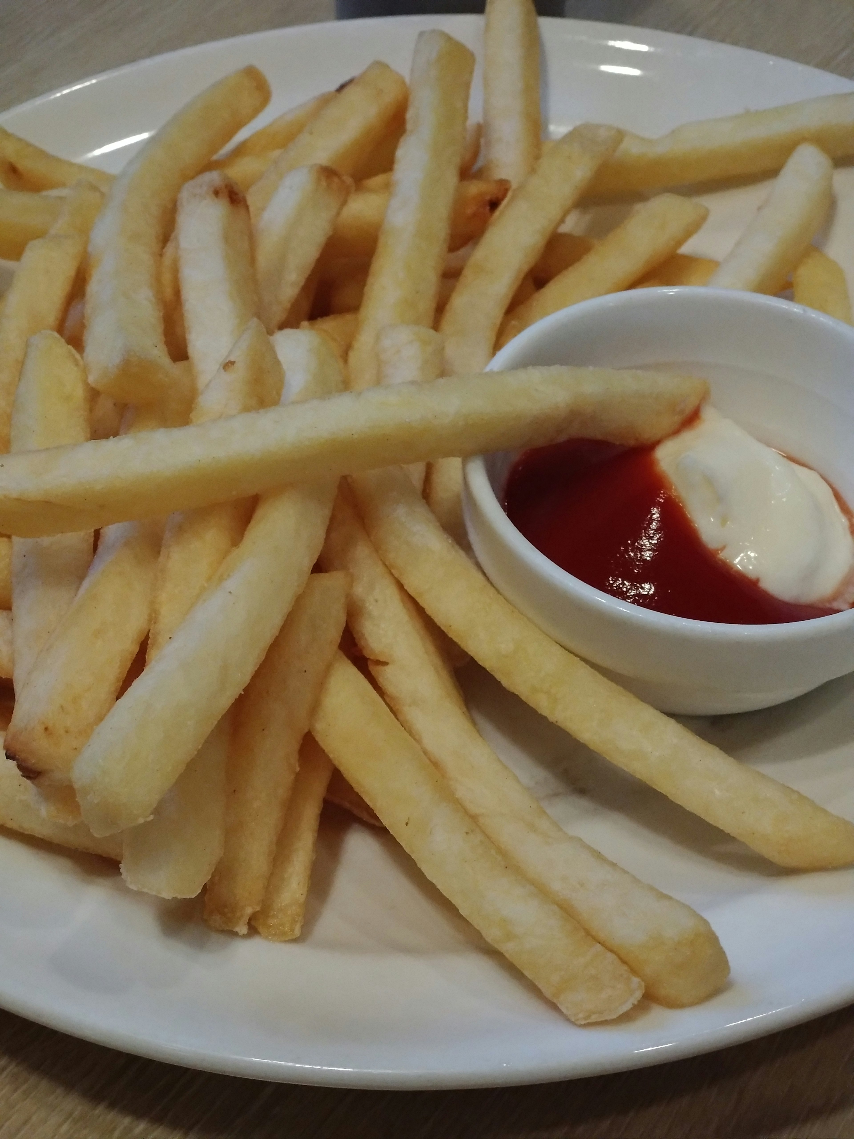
Input: depth of the crispy fried potato at 462,852
Give it in inches.
Output: I'd say 7.8 inches.
Input: For the log: distance between the french fry at 503,800 and the crispy fried potato at 462,852 (inches)?
Output: Approximately 0.5 inches.
Input: Distance of the french fry at 503,800 from the lens (inches)?
Output: Close to 8.2 inches.
Input: How far back from the lens is the spot at 703,440 (inches)?
Output: 9.8 inches from the camera.
Input: How far from the camera would you say the spot at 273,779 is (inches)?
Output: Estimated at 8.0 inches.
Input: Is it the spot at 146,625 or the spot at 404,266 that's farther from the camera?
Output: The spot at 404,266 is farther.
Input: Any idea how far the spot at 404,266 is from the spot at 703,440 (inches)?
Output: The distance is about 2.4 inches.
